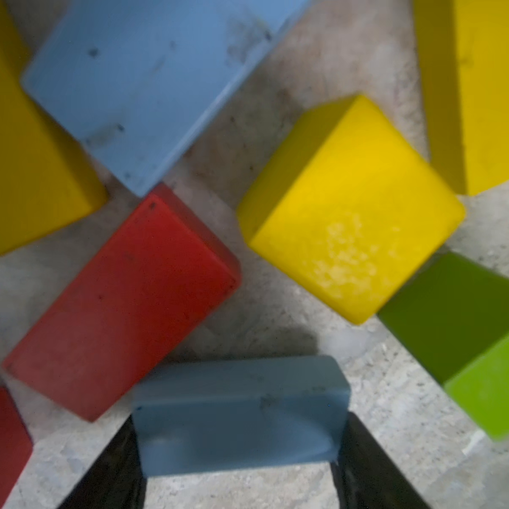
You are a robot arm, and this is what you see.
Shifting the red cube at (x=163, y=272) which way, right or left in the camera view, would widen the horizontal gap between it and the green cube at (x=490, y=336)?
left
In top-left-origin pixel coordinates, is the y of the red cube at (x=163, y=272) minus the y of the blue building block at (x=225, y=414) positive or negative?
negative
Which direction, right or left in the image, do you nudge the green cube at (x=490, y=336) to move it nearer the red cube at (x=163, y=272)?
left
